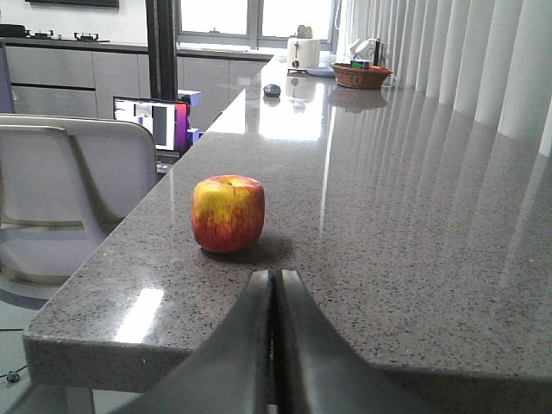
Measured from the camera, the closer of the spot at pixel <235, 330> and the spot at pixel <488, 301> is the spot at pixel <235, 330>.
The camera depth at the spot at pixel <249, 172> is 63 centimeters.
From the lens, the spot at pixel <529, 281> is about 38 centimeters away.
